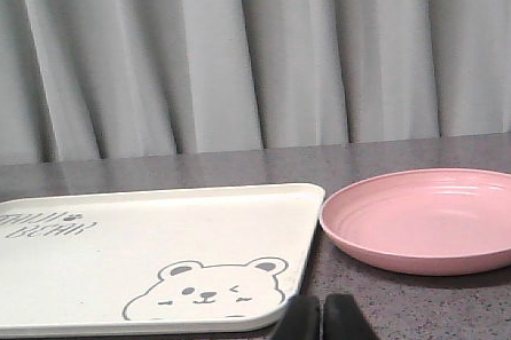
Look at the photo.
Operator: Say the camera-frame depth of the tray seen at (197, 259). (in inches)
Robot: 18.7 inches
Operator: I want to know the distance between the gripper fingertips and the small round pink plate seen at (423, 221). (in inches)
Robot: 15.5 inches
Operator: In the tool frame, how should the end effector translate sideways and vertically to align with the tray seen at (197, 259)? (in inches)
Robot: 4.0 inches to the left, then 5.9 inches down
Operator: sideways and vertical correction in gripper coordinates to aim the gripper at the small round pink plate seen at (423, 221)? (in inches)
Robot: 3.7 inches to the right, then 5.2 inches down
